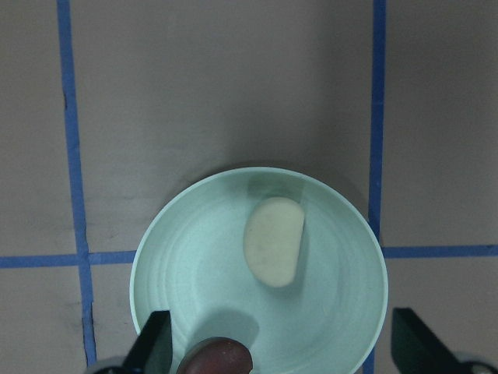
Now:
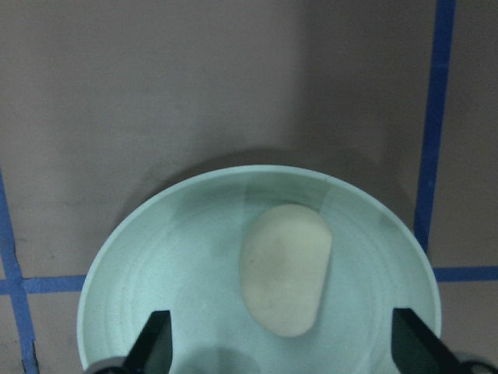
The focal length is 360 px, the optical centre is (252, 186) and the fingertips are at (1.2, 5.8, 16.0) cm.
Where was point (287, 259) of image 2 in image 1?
[274, 229]
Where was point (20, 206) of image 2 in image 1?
[92, 200]
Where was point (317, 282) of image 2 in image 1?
[295, 246]
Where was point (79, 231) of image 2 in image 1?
[132, 217]
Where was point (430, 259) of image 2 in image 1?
[380, 240]
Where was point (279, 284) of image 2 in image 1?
[269, 246]
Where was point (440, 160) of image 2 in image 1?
[383, 168]
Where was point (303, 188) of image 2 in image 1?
[286, 185]
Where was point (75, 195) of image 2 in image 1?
[131, 192]
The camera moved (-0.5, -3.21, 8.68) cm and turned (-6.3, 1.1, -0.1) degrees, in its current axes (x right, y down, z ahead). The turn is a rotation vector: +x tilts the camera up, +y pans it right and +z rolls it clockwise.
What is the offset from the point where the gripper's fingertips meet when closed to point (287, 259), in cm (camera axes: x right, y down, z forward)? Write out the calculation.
In image 1: (274, 229)
Lens distortion: small
Without the rotation = (274, 229) rotated by (6.3, -1.1, 0.1) degrees = (267, 189)
Parallax in y = 189 - 259 = -70 px
Pixels from centre = 189 - 186 = 3 px
Depth = (focal length * move down - pixels from centre * move ahead) / parallax = (360 * (-3.21) - 3 * 8.68) / (-70) = (-1155.6 - 26.04) / (-70) = -1181.64 / (-70) = 16.9 cm
Right of the camera = (x - centre x) * depth / focal length = (287 - 252) * 16.9 / 360 = 1.6 cm
Down from the camera = (y - centre y) * depth / focal length = (259 - 186) * 16.9 / 360 = 3.4 cm
Offset = (right, down, depth) - fingertips = (1.6, 3.4, 16.9) - (1.2, 5.8, 16.0) = (0.4, -2.4, 0.9) cm
Between the fingers? no
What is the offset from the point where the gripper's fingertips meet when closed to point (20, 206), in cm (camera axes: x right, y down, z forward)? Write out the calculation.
In image 1: (92, 200)
Lens distortion: small
Without the rotation = (92, 200) rotated by (6.3, -1.1, 0.1) degrees = (83, 160)
Parallax in x = 83 - 20 = 63 px
Pixels from centre = 83 - 252 = -169 px
Depth = (focal length * move right - pixels from centre * move ahead) / parallax = (360 * (-0.5) - (-169) * 8.68) / 63 = (-180 - (-1466.92)) / 63 = 1286.92 / 63 = 20.4 cm
Right of the camera = (x - centre x) * depth / focal length = (20 - 252) * 20.4 / 360 = -13.1 cm
Down from the camera = (y - centre y) * depth / focal length = (206 - 186) * 20.4 / 360 = 1.1 cm
Offset = (right, down, depth) - fingertips = (-13.1, 1.1, 20.4) - (1.2, 5.8, 16.0) = (-14.3, -4.7, 4.4) cm
Between the fingers? no
